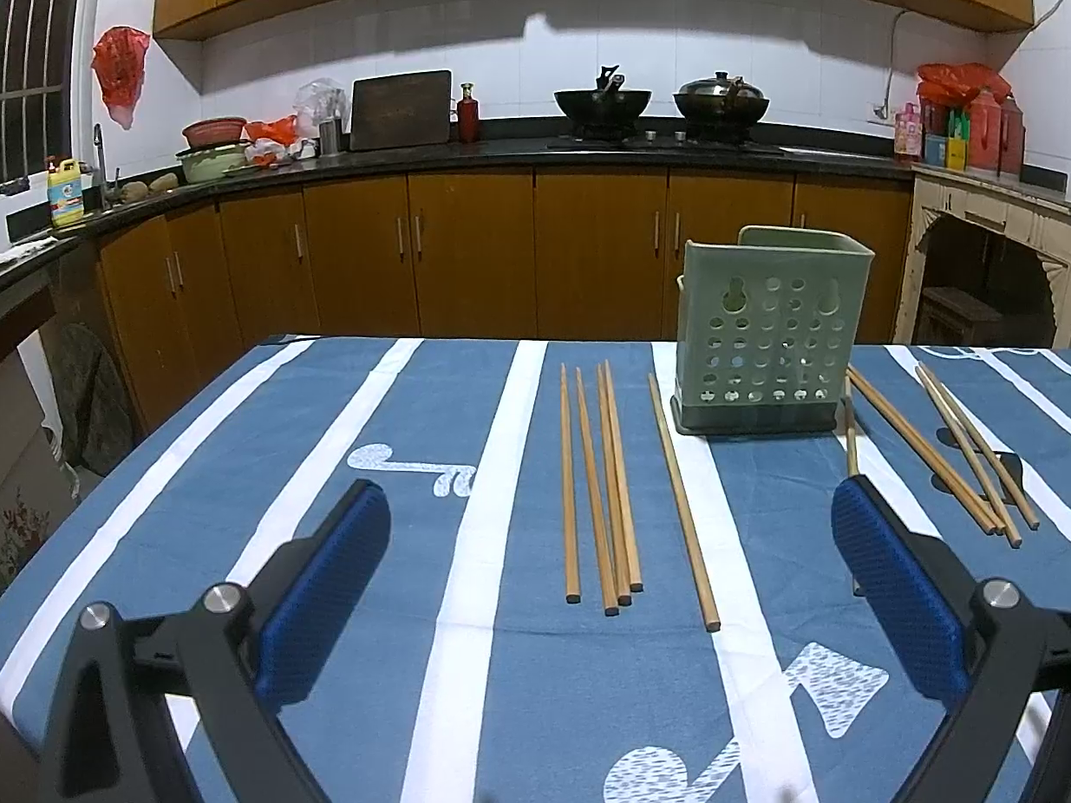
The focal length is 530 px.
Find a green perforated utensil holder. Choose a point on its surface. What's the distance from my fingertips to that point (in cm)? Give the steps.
Where the fingertips would meet: at (613, 475), depth ≈ 13.1 cm
Green perforated utensil holder: at (767, 305), depth ≈ 35.4 cm
Forward = object depth − fingertip depth = 35.4 − 13.1 = 22.3 cm
Right of the fingertips ≈ 10.5 cm
Down from the fingertips ≈ -5.6 cm
Straight-line distance = √(forward² + right² + down²) = √(22.3² + 10.5² + (-5.6)²) = 25.3 cm
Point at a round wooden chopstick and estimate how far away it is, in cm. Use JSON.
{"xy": [564, 419], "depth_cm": 40.8}
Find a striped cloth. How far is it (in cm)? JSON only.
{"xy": [507, 740], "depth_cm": 16.9}
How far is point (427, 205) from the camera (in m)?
1.49
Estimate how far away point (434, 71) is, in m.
1.82
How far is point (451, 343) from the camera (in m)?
0.53
